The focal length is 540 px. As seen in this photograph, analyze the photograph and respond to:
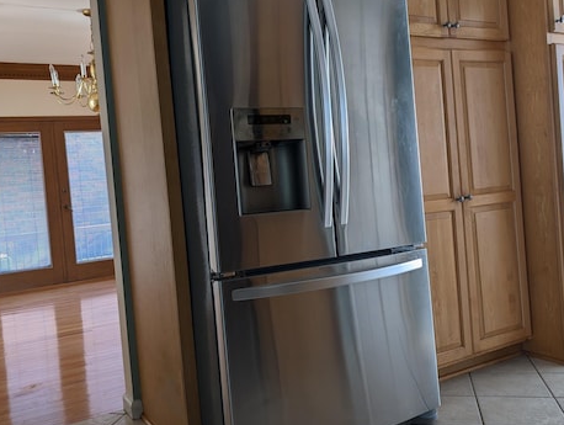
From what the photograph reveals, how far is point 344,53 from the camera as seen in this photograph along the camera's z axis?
204cm

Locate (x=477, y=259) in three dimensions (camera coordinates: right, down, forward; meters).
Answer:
(0.98, 0.24, 2.79)

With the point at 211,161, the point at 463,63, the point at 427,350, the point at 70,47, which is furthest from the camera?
the point at 70,47

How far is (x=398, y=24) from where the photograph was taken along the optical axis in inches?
86.7

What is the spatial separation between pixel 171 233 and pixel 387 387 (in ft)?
3.34

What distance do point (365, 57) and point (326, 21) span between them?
231 mm

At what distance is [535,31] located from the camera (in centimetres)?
283

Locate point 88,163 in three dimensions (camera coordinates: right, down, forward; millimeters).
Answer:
(-2473, -628, 6808)

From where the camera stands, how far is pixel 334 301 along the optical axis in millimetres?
1988

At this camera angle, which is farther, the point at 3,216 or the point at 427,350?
the point at 3,216

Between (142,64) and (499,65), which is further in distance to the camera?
(499,65)

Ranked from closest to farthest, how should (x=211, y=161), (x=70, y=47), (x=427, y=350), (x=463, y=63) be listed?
(x=211, y=161) → (x=427, y=350) → (x=463, y=63) → (x=70, y=47)

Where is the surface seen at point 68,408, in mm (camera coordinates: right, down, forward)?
(-1106, 1013, 2781)

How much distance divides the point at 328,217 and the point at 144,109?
2.80 ft

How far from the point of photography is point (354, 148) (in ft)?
6.72

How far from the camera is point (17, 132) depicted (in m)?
6.33

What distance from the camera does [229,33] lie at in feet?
5.94

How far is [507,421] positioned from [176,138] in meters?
1.77

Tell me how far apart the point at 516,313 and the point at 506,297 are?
117mm

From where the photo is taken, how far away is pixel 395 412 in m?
2.15

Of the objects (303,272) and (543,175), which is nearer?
(303,272)

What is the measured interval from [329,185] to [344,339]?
0.57 meters

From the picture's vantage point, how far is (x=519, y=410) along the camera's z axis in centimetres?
239
